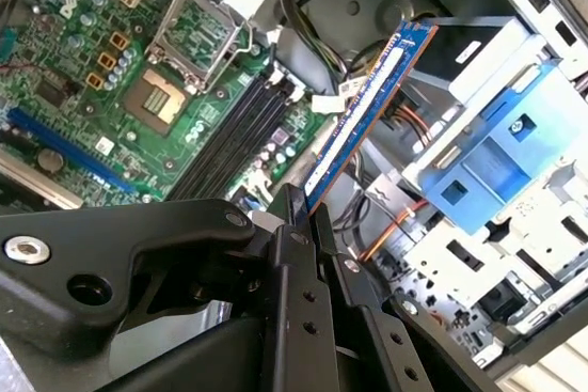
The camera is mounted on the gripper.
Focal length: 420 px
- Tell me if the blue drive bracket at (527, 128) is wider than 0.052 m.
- Nope
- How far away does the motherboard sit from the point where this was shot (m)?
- 0.324 m
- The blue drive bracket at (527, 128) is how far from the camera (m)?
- 0.210 m
